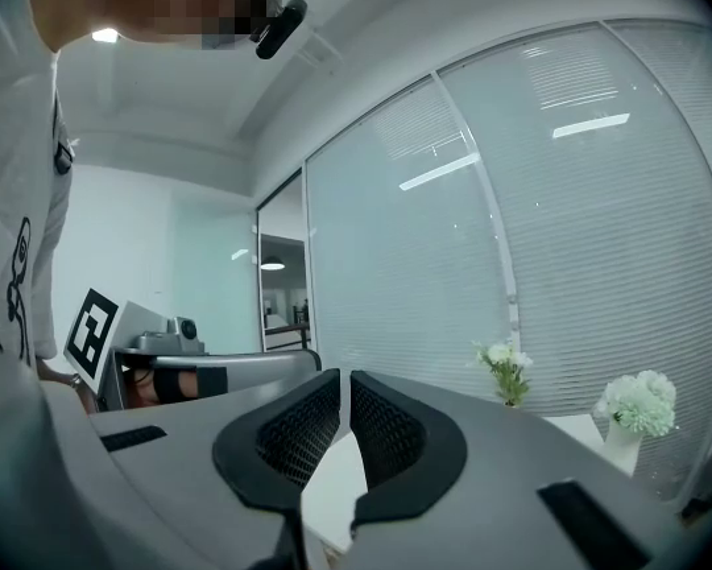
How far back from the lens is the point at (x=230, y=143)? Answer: 1.67m.
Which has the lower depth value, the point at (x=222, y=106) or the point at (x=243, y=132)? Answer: The point at (x=222, y=106).
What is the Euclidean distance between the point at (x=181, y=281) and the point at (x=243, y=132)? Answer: 1.88m.
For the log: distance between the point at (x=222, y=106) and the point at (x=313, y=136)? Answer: 1.30m.
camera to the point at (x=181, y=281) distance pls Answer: 1.31m.
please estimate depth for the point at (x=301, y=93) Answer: 1.39m.
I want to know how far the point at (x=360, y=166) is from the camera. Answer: 1.03m.
